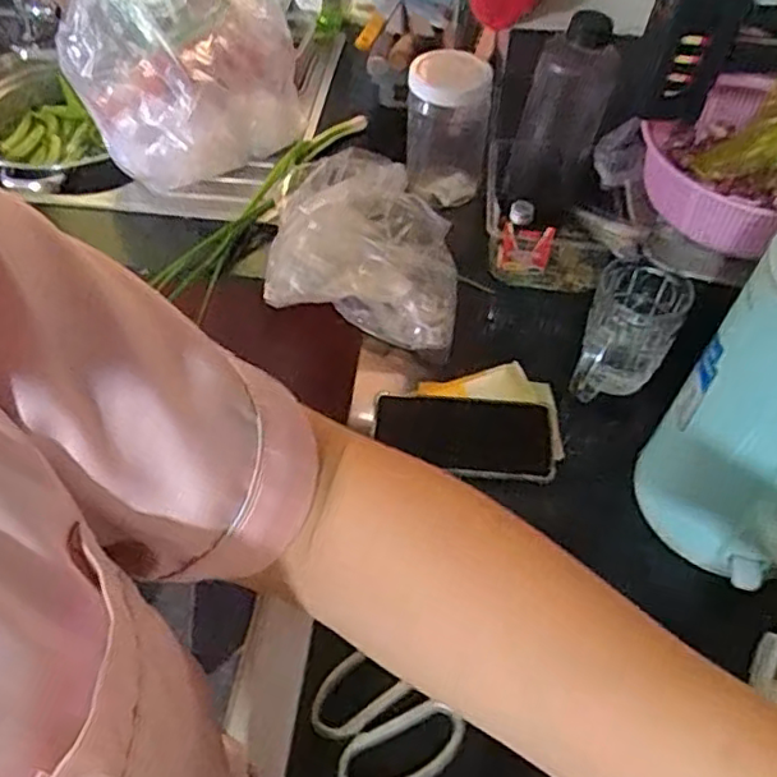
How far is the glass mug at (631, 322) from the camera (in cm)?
66.8
